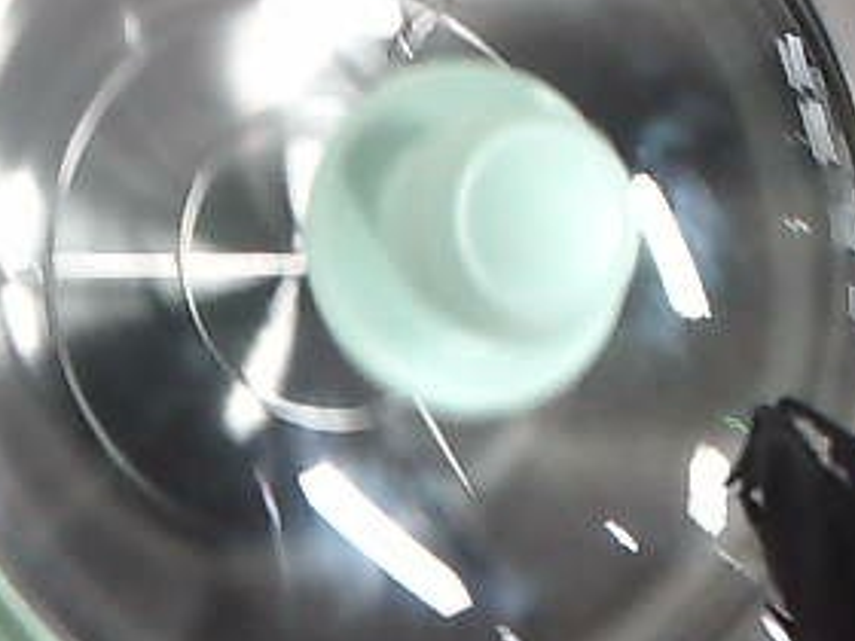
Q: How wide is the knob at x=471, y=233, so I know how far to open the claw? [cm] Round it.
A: 5 centimeters, roughly.
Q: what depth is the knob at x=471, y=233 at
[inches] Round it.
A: 7 inches, roughly.
